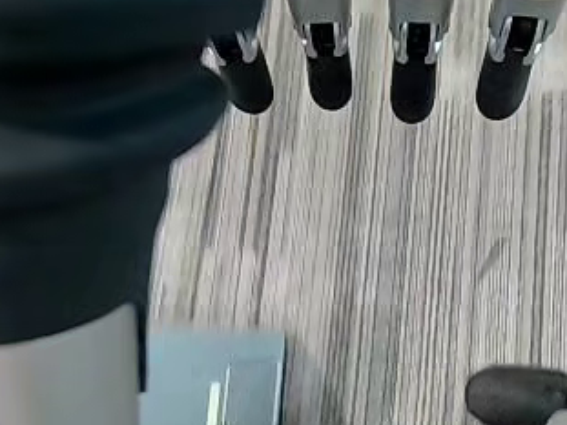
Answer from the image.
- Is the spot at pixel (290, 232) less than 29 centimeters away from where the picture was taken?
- no
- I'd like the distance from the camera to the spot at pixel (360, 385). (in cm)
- approximately 60.0 centimeters
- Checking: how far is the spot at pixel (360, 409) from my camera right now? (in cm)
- approximately 59.6 centimeters
